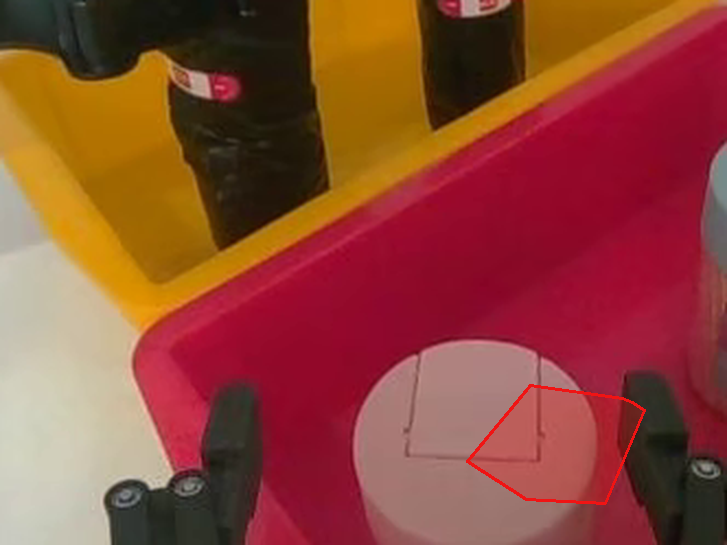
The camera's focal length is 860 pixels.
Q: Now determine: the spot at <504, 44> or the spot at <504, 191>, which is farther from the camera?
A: The spot at <504, 44>.
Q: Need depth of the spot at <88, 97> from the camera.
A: 36.6cm.
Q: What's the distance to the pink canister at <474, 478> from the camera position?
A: 16.8cm.
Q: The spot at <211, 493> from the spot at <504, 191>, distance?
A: 15.2cm.
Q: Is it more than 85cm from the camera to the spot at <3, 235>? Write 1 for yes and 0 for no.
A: 0
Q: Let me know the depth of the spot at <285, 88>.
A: 27.9cm.
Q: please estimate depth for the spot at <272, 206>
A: 30.7cm.
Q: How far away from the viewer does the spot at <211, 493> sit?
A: 15.1cm.
